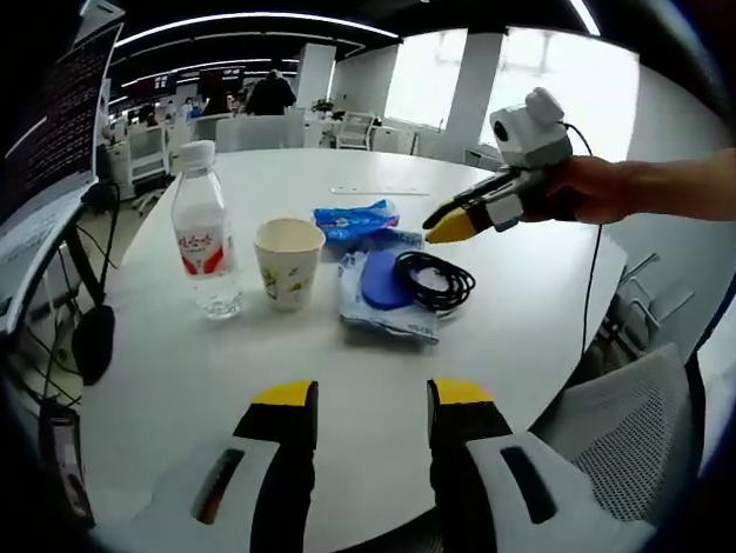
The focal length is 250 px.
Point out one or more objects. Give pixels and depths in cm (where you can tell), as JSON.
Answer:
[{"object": "crinkled blue wrapper", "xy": [356, 218], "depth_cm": 38.9}, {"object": "round white table", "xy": [166, 370]}, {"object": "red label", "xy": [203, 234], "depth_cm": 16.9}, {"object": "cream paper cup", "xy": [287, 261], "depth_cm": 21.7}, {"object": "flat blue-and-white packet", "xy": [390, 325], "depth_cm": 24.2}]

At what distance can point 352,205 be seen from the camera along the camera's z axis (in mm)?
523

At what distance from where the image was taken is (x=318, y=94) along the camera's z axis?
14.648 feet

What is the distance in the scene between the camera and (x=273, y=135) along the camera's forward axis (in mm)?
964

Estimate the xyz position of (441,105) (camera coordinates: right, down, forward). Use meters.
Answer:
(1.095, -2.572, 2.976)

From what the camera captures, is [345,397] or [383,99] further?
[383,99]

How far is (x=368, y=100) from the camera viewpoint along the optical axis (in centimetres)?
426.2

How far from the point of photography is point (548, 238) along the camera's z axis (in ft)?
2.12

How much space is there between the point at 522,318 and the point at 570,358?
10.4 centimetres

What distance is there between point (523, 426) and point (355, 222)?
0.35m

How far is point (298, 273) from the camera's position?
0.758 feet

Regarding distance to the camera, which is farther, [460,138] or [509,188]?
[460,138]

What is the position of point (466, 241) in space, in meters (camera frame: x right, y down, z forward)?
(0.201, -0.071, 0.479)

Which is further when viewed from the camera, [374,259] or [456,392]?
[374,259]

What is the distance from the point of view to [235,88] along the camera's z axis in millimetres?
2186

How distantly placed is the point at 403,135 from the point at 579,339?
404.0 cm

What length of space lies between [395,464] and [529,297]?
1.141 ft

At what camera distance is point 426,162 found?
1143 millimetres
